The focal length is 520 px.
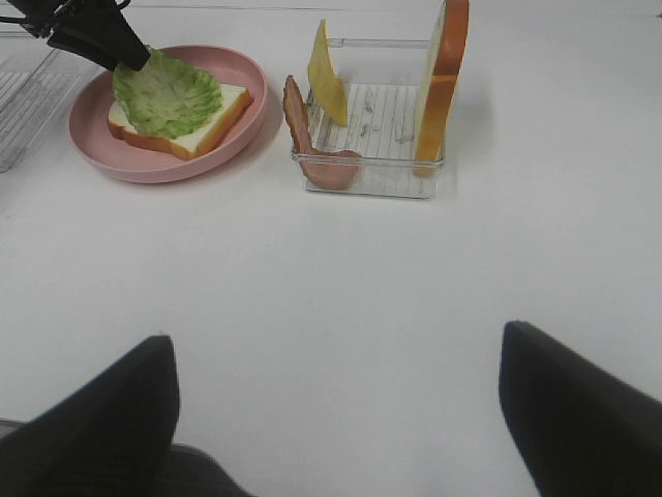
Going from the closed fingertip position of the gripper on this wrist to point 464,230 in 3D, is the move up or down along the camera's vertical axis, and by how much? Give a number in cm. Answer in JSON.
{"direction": "up", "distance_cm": 3.0}

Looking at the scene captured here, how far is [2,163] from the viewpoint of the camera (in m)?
0.537

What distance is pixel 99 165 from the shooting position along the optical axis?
485 mm

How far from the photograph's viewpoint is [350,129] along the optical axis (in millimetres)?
538

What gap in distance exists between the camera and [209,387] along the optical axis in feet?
1.217

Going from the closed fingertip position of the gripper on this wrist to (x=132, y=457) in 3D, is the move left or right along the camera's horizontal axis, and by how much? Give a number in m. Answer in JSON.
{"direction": "left", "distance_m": 0.036}

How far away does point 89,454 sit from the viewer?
0.080 metres

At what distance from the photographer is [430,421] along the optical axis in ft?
1.134

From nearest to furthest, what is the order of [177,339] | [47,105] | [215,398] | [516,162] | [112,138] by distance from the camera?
[215,398] → [177,339] → [516,162] → [112,138] → [47,105]

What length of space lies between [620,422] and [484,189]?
415 mm

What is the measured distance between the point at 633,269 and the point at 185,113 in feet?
1.405

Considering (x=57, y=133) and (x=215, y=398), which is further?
(x=57, y=133)

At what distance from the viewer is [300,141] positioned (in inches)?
17.76

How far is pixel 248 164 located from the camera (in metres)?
0.516

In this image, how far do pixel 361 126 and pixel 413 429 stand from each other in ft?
1.019

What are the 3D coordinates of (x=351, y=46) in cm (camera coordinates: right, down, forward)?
(2.2, -19.8, 56.2)

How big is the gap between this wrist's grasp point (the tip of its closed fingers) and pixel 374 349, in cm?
26.9

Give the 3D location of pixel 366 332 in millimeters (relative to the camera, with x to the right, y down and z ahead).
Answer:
(27, 78, 390)

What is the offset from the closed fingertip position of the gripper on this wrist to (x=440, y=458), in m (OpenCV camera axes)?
(0.069, 0.114, 0.211)

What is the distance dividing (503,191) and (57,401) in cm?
39.8

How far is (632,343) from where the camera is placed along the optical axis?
1.222 ft

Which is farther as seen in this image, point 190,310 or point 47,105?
point 47,105

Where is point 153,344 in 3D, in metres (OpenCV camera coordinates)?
(-0.037, 0.024, 0.109)

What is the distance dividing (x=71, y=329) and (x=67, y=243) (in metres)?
0.092

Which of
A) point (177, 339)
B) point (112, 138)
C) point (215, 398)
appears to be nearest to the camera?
point (215, 398)

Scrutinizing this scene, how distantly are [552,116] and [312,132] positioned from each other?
246mm
